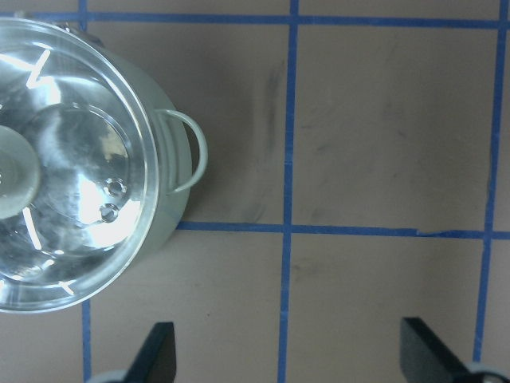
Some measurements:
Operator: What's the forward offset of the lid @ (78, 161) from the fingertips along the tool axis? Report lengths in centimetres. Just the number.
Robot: 18.1
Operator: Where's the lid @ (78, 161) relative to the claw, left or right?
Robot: left
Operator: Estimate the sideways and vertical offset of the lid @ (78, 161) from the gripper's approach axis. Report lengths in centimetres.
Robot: left: 17.4 and up: 6.9
